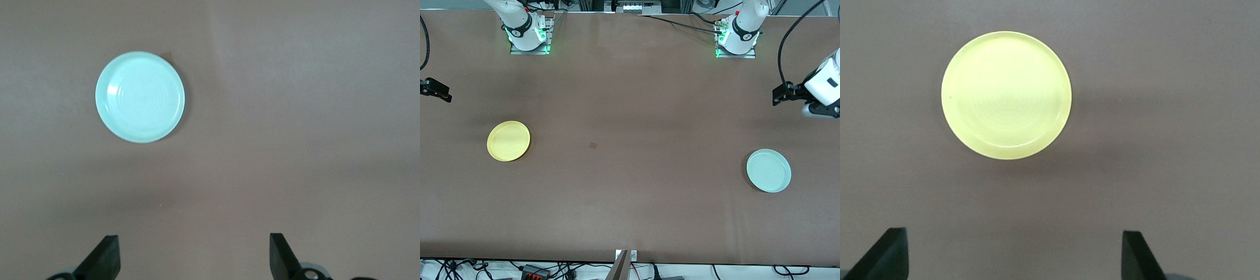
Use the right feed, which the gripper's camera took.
Measure the sideways offset of the yellow plate near (1007, 94) from the jaws. Answer: About 37 millimeters to the left, I think.
Would you say the end effector should go up or down, in its camera view, to point directly at the yellow plate near (1007, 94)? Answer: Shift up.
How far past the fingertips, in the pointing direction, is the yellow plate near (1007, 94)? Answer: Roughly 378 millimeters ahead of the tips.
